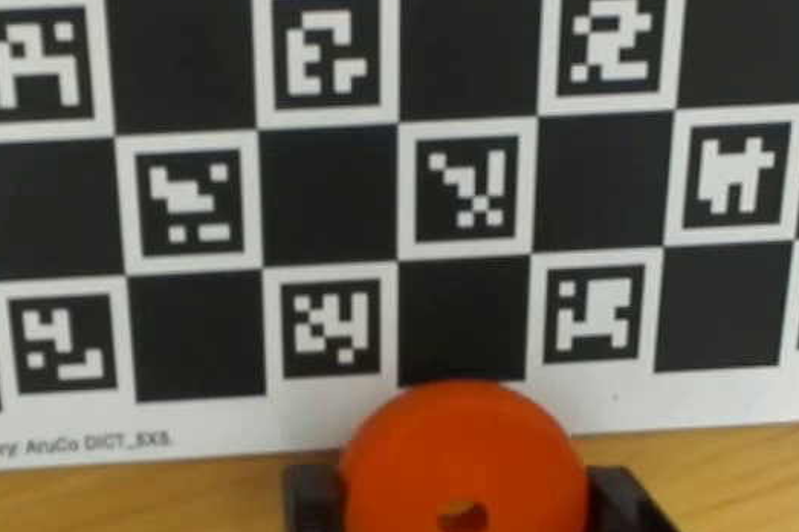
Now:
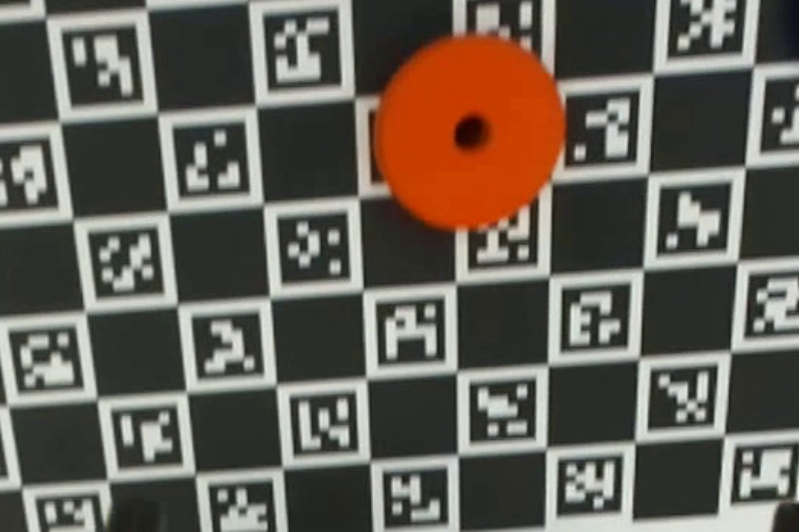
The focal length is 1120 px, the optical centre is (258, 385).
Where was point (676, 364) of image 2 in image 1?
[454, 135]
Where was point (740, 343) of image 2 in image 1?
[550, 102]
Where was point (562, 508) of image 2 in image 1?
[292, 364]
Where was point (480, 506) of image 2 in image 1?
[165, 359]
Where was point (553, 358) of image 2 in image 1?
[265, 118]
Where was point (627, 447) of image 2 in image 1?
[385, 267]
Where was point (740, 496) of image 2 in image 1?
[556, 349]
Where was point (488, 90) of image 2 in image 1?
out of view
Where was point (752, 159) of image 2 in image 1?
out of view
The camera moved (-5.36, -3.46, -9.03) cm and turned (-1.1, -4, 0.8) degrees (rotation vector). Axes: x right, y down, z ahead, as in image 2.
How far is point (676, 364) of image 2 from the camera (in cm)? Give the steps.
Match in image 1: (454, 135)
Lens distortion: small
Corrected for the turn = (454, 135) rotated by (1.1, 4, -0.8) degrees = (533, 105)
Parallax in y = 105 - 364 = -259 px
Pixels from centre = 105 - 385 = -280 px
Depth = (focal length * move down - pixels from centre * move ahead) / parallax = (1120 * (-3.46) - (-280) * (-9.03)) / (-259) = (-3875.2 - 2528.4) / (-259) = -6403.6 / (-259) = 24.7 cm
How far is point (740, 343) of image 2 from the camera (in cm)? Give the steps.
Match in image 1: (550, 102)
Lens distortion: small
Corrected for the turn = (550, 102) rotated by (1.1, 4, -0.8) degrees = (633, 68)
Parallax in y = 68 - 343 = -275 px
Pixels from centre = 68 - 385 = -317 px
Depth = (focal length * move down - pixels from centre * move ahead) / parallax = (1120 * (-3.46) - (-317) * (-9.03)) / (-275) = (-3875.2 - 2862.51) / (-275) = -6737.71 / (-275) = 24.5 cm
